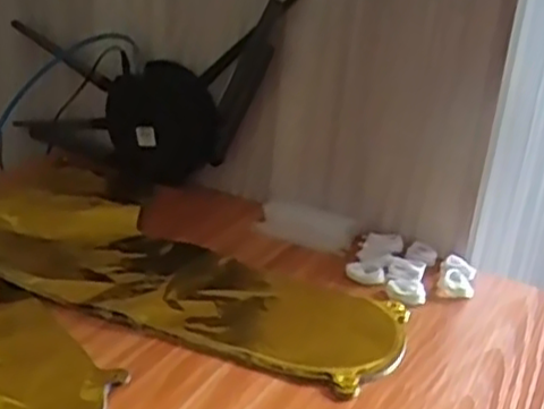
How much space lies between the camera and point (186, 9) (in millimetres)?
753

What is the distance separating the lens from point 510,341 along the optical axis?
23.22 inches

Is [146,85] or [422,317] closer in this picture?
[422,317]

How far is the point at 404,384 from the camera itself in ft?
1.729

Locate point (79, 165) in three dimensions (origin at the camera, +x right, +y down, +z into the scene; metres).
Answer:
(-0.194, -0.039, 0.827)

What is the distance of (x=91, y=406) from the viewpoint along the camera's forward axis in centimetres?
47.0

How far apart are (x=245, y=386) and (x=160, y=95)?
347 mm

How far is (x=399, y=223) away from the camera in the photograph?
1023 millimetres

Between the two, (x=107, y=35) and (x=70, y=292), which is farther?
(x=107, y=35)

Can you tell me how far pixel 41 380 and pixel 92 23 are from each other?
428 mm

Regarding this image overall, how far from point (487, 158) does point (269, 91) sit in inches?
10.42

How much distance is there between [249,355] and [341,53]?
29.2cm

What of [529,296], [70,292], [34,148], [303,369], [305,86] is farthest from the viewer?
[34,148]

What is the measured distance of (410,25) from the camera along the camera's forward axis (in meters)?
0.752

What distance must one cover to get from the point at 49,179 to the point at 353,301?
360 millimetres

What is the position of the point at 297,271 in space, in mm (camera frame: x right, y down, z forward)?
(21, 54, 651)

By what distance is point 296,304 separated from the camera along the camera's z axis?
610 mm

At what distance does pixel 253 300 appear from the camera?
0.597m

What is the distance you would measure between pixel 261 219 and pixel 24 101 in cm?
30.6

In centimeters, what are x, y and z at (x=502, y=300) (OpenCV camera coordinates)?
(18.6, 7.8, 64.6)

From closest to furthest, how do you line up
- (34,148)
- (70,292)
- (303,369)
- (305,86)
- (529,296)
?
(303,369) < (70,292) < (529,296) < (305,86) < (34,148)

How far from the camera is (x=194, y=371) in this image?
1.737 feet
